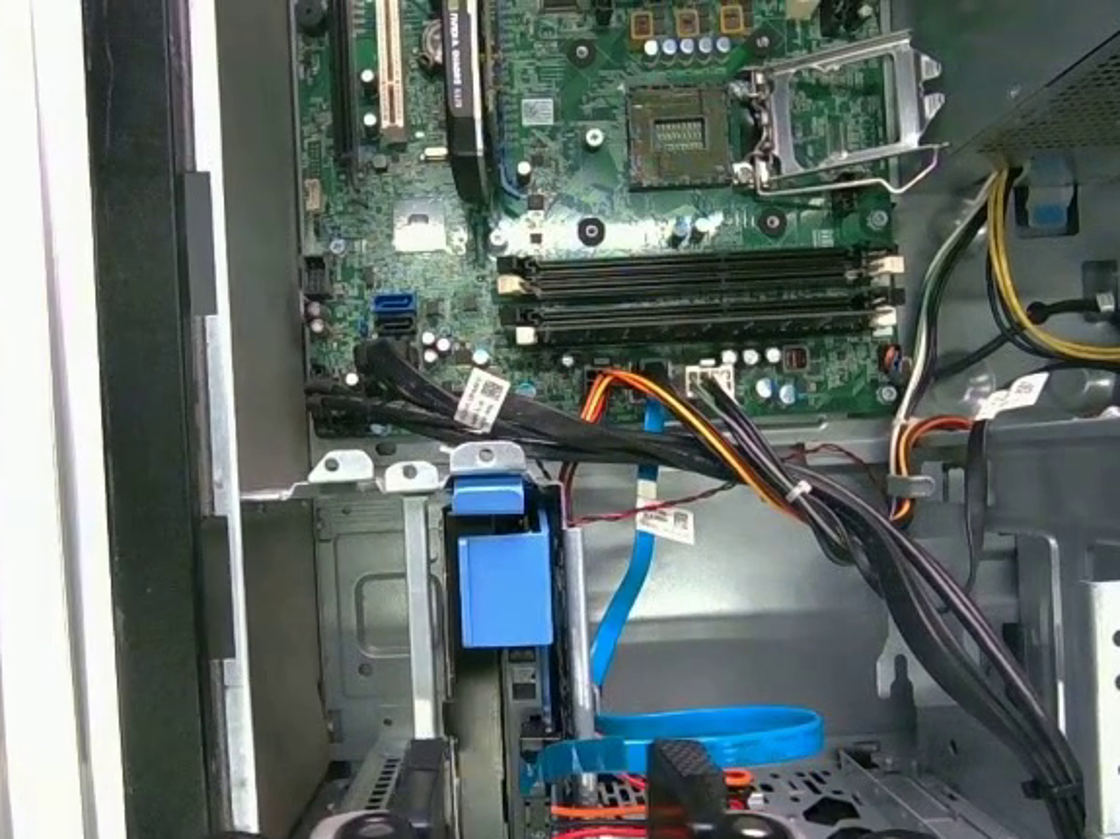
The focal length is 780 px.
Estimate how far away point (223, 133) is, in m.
0.17
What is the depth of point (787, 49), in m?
0.32
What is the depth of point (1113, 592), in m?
0.17
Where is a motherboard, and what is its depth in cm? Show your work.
Position in the image: (532, 205)
Edge pixels: (300, 209), (891, 209)
Span in pixels = 891 - 300 = 591 px
Physical span ~ 24.5 cm
Depth = focal length * physical span / span in pixels = 780 * 24.5 / 591 = 32.3 cm
